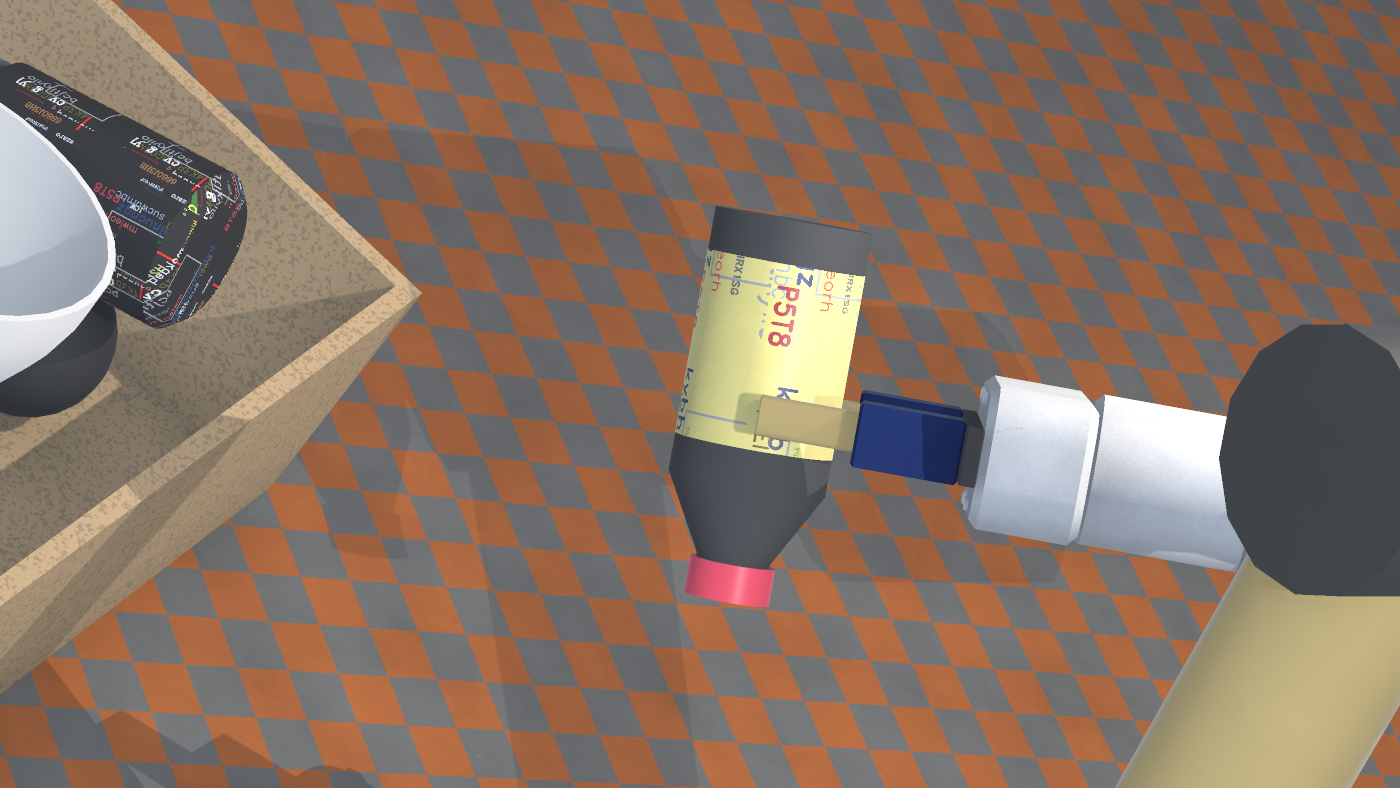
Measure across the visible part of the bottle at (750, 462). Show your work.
True span ~ 13.4 cm
Edge pixels: (725, 601), (794, 219)
Span in pixels = sqrt((794 - 725)**2 + (601 - 219)**2) = 388 px
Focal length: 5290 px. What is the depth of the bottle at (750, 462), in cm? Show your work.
Depth = focal length * true span / span in pixels = 5290 * 13.4 / 388 = 182.7 cm
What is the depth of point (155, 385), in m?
2.10
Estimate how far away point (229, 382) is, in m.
2.08
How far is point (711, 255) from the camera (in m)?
1.82
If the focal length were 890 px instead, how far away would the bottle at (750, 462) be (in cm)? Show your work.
Depth = focal length * true span / span in pixels = 890 * 13.4 / 388 = 30.7 cm
